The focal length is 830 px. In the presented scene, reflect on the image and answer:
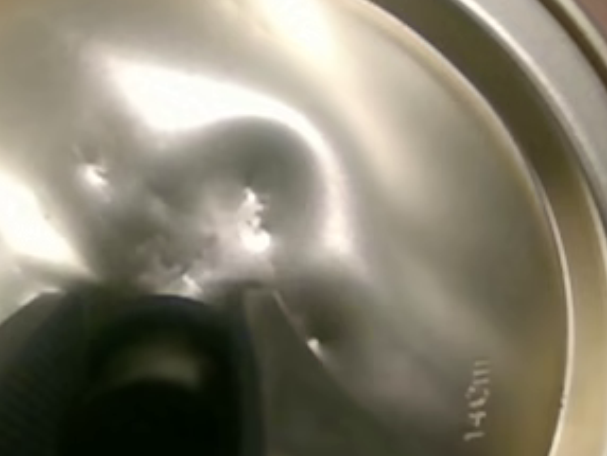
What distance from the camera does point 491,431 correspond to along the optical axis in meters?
0.165

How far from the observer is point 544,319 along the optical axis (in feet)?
0.546

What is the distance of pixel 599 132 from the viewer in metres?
0.158

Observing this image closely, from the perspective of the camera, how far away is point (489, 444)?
0.543ft

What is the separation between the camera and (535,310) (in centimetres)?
16.6
